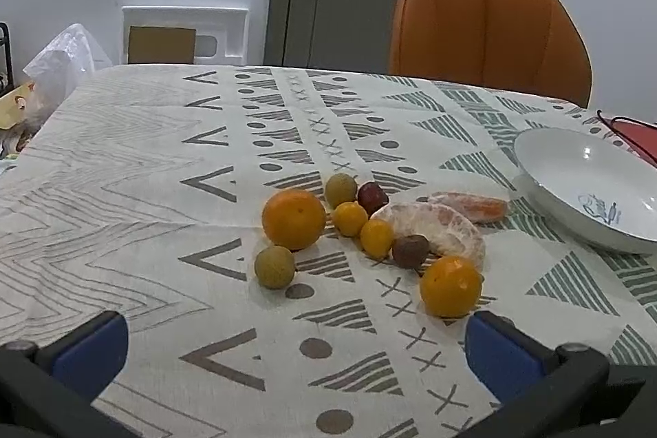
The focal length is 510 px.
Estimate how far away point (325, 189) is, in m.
0.40
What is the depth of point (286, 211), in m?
0.33
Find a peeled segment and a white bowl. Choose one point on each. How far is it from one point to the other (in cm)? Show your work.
Peeled segment: pixel (451, 235), depth ≈ 36.1 cm
White bowl: pixel (593, 186), depth ≈ 47.3 cm
Difference in the image plane ≈ 20.0 cm
Depth difference = 47.3 - 36.1 = 11.2 cm
Total distance = √(difference in the image plane² + depth difference²) = √(20.0² + 11.2²) = 22.9 cm
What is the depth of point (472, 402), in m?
0.25
